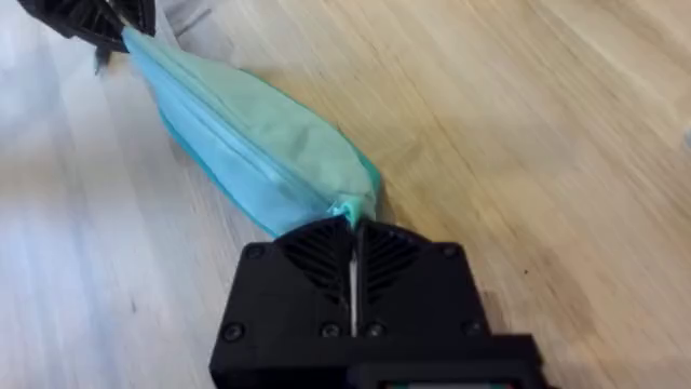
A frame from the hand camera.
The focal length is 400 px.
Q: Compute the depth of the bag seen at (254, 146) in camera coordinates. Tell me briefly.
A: Looks like 0.221 meters.
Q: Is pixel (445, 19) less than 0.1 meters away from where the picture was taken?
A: no
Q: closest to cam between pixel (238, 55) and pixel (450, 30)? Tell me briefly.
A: Pixel (450, 30) is nearer the lens.
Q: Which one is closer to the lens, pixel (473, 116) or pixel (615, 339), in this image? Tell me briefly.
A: That's pixel (615, 339).
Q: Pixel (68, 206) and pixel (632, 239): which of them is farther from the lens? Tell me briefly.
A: Looks like pixel (68, 206).
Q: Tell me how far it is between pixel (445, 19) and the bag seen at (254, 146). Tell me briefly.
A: My estimate is 0.200 meters.
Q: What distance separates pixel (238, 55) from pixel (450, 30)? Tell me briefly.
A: Around 0.191 meters, point to point.
